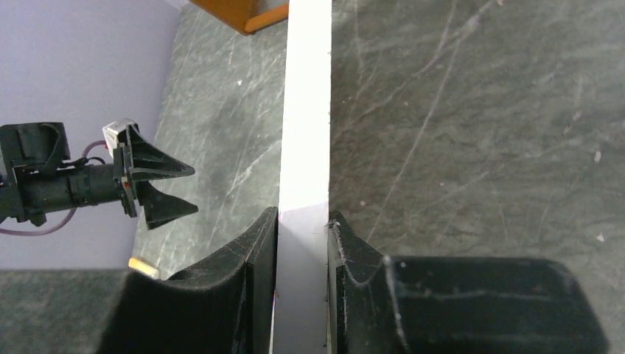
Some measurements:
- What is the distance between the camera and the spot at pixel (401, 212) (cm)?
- 36.4 centimetres
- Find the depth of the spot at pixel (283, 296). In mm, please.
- 123 millimetres
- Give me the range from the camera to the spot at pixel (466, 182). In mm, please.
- 325 millimetres
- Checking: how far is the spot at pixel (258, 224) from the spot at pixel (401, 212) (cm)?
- 27.0 centimetres
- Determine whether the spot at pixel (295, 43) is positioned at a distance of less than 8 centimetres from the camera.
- no
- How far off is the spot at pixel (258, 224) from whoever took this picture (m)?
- 0.122 metres
